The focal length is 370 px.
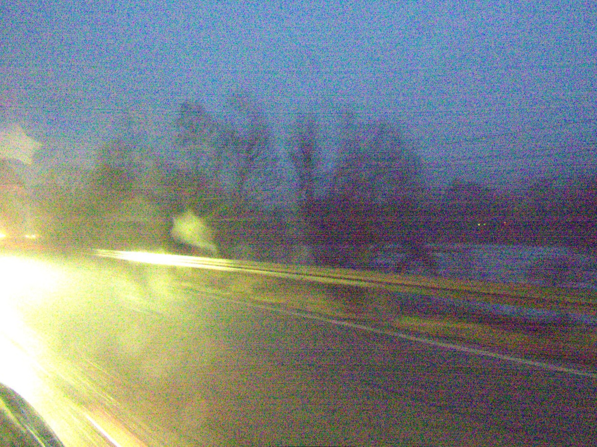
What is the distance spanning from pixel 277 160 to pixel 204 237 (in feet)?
48.3

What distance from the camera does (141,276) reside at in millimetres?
13063

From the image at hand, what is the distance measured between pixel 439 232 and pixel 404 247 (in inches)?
297

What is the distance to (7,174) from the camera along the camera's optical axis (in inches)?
3246

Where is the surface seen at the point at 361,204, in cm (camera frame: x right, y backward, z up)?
(534, -3120, 158)

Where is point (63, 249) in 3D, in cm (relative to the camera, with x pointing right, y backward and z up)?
(-1109, -1818, -118)

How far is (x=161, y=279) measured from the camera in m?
12.2

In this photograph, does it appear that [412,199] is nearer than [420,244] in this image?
Yes

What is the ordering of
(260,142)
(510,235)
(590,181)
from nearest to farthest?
(260,142), (510,235), (590,181)

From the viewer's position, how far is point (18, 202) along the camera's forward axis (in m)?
81.2

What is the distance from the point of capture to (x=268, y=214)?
46.3 m

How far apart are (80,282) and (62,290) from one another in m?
1.44

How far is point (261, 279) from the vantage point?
1139cm

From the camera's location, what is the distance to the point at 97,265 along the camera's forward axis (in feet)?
53.9

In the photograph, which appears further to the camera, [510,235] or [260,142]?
[510,235]

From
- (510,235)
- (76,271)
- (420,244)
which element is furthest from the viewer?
(420,244)

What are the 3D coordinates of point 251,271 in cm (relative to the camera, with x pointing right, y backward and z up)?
(-106, -852, -106)

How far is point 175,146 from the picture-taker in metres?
42.9

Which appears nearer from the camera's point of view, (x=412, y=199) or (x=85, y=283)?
(x=85, y=283)

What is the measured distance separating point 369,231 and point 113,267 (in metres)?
20.0

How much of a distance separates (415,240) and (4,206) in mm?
81753

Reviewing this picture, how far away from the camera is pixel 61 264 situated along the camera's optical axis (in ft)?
58.5

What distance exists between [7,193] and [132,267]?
84267 mm
